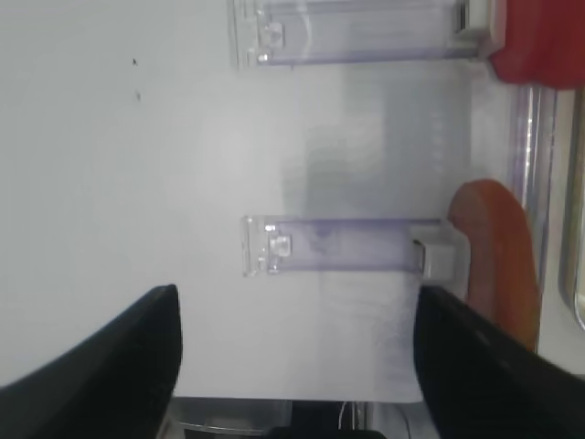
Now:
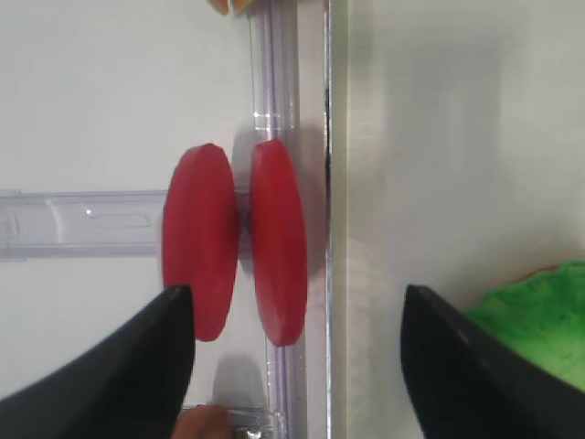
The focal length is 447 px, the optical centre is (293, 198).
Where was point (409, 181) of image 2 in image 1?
out of view
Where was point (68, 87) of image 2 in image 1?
out of view
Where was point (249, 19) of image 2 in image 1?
out of view
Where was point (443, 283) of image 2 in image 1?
out of view
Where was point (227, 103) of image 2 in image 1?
out of view
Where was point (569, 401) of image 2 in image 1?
on the gripper
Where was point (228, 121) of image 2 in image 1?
out of view
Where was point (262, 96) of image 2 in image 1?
out of view
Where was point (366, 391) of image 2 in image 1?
out of view
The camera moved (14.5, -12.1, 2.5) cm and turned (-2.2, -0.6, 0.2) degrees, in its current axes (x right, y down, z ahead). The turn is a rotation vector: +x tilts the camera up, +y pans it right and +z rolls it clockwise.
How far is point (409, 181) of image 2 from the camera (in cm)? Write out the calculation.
In image 1: out of view, so can't triangulate
Depth ≈ 21.8 cm
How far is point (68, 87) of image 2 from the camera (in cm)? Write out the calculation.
In image 1: out of view, so can't triangulate
Depth ≈ 22.5 cm
